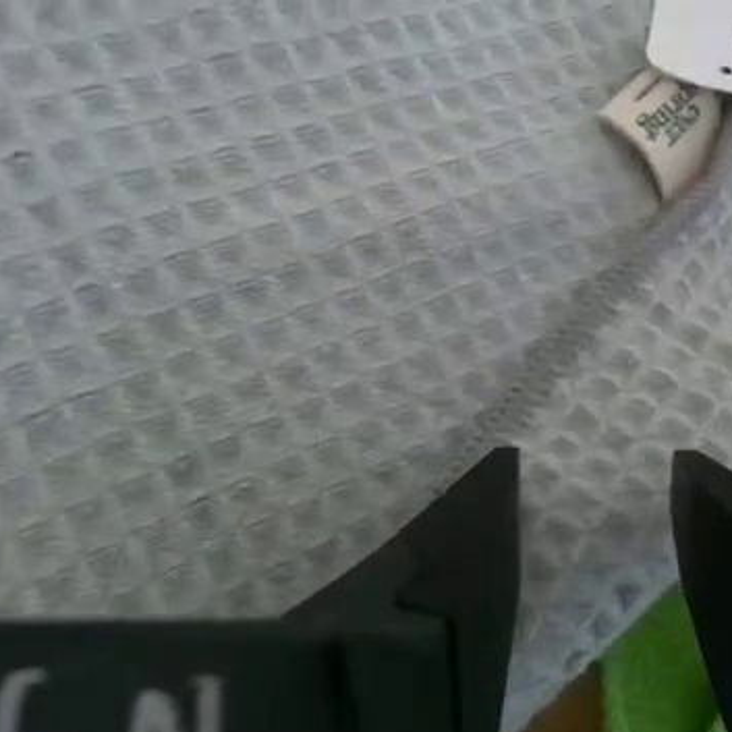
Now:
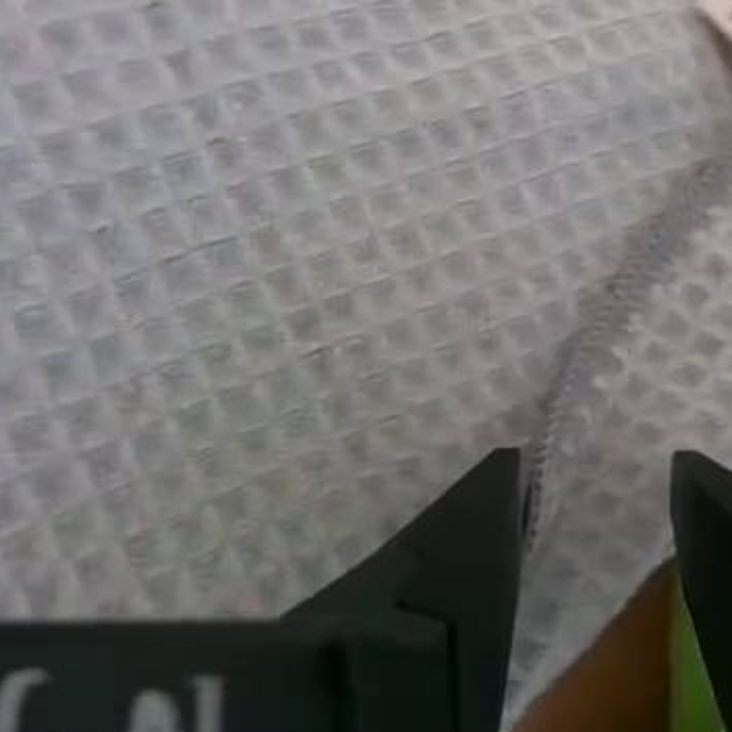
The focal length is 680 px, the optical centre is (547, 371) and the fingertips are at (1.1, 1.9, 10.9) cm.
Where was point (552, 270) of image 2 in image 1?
[454, 393]
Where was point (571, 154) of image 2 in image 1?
[466, 276]
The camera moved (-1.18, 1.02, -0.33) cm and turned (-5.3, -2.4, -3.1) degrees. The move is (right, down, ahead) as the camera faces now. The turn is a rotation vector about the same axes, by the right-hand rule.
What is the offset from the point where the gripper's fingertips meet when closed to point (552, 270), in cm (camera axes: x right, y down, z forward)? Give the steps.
In image 1: (454, 393)
Lens distortion: small
Corrected for the turn = (454, 393) rotated by (5.3, 2.4, 3.1) degrees = (483, 326)
Shift in x = 483 − 552 = -69 px
Pixels from centre = 483 − 547 = -64 px
Depth = (focal length × move right − pixels from centre × move ahead) / shift = (680 × (-1.18) − (-64) × (-0.33)) / (-69) = (-802.4 − 21.12) / (-69) = -823.52 / (-69) = 11.9 cm
Right of the camera = (x − centre x) × depth / focal length = (552 − 547) × 11.9 / 680 = 0.1 cm
Down from the camera = (y − centre y) × depth / focal length = (270 − 371) × 11.9 / 680 = -1.8 cm
Offset = (right, down, depth) − fingertips = (0.1, -1.8, 11.9) − (1.1, 1.9, 10.9) = (-1.0, -3.7, 1.0) cm
Between the fingers? no
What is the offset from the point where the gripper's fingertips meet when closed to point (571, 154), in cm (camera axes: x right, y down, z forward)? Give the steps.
In image 1: (466, 276)
Lens distortion: small
Corrected for the turn = (466, 276) rotated by (5.3, 2.4, 3.1) degrees = (501, 208)
Shift in x = 501 − 571 = -70 px
Pixels from centre = 501 − 547 = -46 px
Depth = (focal length × move right − pixels from centre × move ahead) / shift = (680 × (-1.18) − (-46) × (-0.33)) / (-70) = (-802.4 − 15.18) / (-70) = -817.58 / (-70) = 11.7 cm
Right of the camera = (x − centre x) × depth / focal length = (571 − 547) × 11.7 / 680 = 0.4 cm
Down from the camera = (y − centre y) × depth / focal length = (154 − 371) × 11.7 / 680 = -3.7 cm
Offset = (right, down, depth) − fingertips = (0.4, -3.7, 11.7) − (1.1, 1.9, 10.9) = (-0.7, -5.6, 0.8) cm
Between the fingers? no
